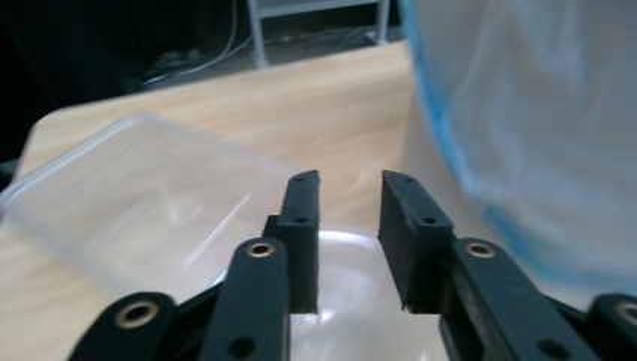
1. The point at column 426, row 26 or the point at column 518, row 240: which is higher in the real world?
point at column 426, row 26
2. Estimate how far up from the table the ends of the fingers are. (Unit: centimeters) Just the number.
12.5
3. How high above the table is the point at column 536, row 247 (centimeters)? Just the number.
7.1
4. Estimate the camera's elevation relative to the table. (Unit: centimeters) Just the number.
21.2
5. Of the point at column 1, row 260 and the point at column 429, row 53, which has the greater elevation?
point at column 429, row 53
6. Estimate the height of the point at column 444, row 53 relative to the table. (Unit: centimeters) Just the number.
13.5
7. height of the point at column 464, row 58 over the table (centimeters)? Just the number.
13.6
